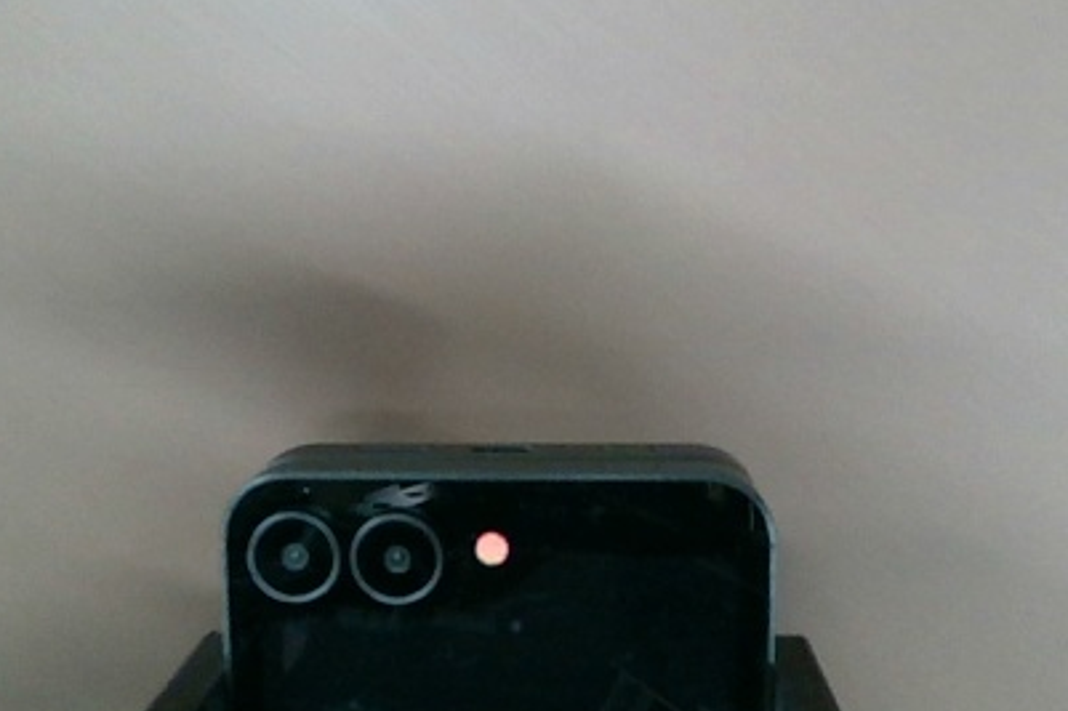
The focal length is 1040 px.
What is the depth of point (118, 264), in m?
0.18
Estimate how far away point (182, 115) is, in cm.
18.0
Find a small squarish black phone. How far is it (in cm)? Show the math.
Position in the image: (499, 645)
Endpoints: (230, 677), (768, 677)
Size in the image = 768 − 230 = 538 px
Physical size ≈ 6.9 cm
Depth = focal length × physical size ÷ size in the image = 1040 × 6.9 ÷ 538 = 13.3 cm
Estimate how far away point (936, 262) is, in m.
0.20
